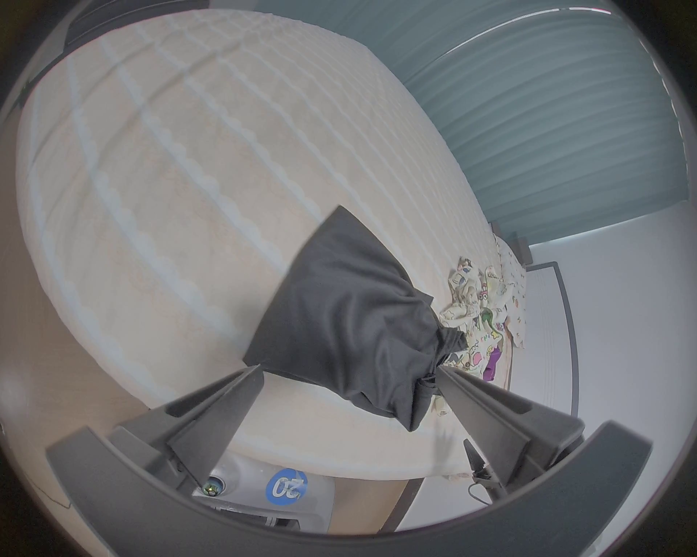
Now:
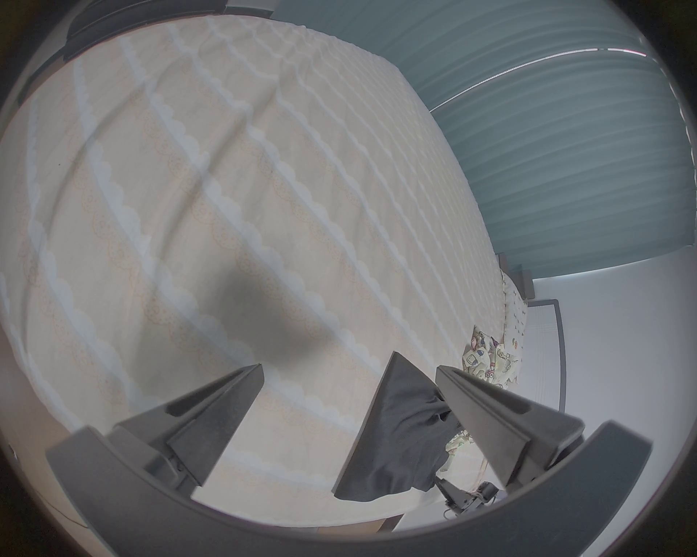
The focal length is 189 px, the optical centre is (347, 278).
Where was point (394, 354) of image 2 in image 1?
[338, 207]
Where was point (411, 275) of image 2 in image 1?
[361, 160]
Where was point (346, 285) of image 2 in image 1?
[282, 135]
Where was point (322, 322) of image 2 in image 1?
[253, 149]
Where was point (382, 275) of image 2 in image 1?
[323, 144]
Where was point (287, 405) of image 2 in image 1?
[202, 198]
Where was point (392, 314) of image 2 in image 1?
[335, 175]
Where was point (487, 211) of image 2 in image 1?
[473, 177]
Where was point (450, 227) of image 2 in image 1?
[417, 156]
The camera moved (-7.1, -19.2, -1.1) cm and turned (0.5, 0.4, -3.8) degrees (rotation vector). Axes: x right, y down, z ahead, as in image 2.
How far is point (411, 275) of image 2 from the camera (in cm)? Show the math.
Same point in image 1: (361, 160)
Lens distortion: too large to triangulate
Estimated depth ≈ 30.1 cm
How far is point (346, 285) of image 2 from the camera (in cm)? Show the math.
Same point in image 1: (282, 135)
Lens distortion: too large to triangulate
Estimated depth ≈ 20.9 cm
